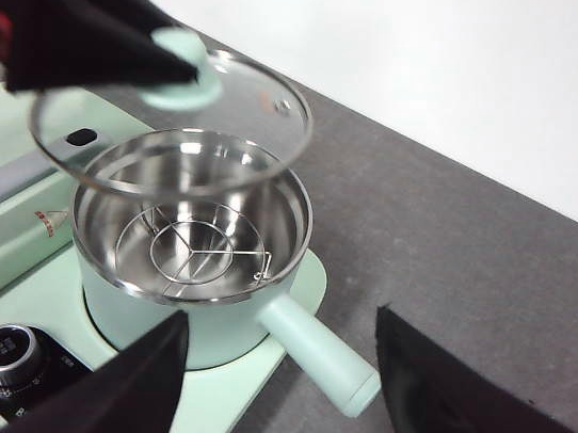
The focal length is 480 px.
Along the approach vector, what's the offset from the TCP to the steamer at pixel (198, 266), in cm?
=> 23.0cm ahead.
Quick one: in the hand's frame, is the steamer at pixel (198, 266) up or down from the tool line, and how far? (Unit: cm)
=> It's 10.5cm down.
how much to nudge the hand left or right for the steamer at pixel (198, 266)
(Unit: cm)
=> 6.5cm to the left.
